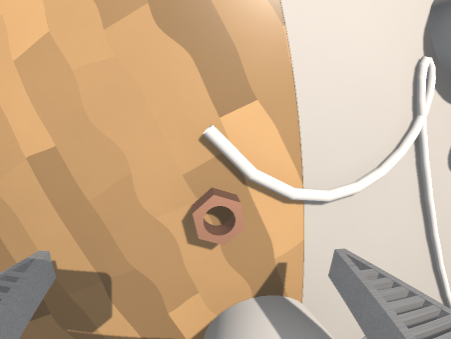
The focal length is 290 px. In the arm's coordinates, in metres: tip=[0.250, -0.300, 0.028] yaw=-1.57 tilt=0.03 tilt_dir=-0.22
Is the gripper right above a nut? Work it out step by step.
Nut: pixel (223, 229)
Going straight down, the gripper lands at: (191, 234)
Offset right in the image: about 0.013 m
Offset up in the image: about 0.004 m
Image right, in the arm's axes = (cos(yaw), sin(yaw)) = (cos(-1.57), sin(-1.57)) = (0.001, -1.000)
Image up, in the arm's axes = (-sin(yaw), cos(yaw)) = (1.000, 0.001)
Move = offset right * image right + offset up * image up = 0.013 * (0.001, -1.000) + 0.004 * (1.000, 0.001) = (0.004, -0.013) m
Target = tip + move = (0.250, -0.300) + (0.004, -0.013) = (0.254, -0.313) m
Distance to move = sqrt(0.004^2 + (-0.013)^2) = 0.014 m
Lined up (within 0.02 m)? 0.014 < 0.02, so yes
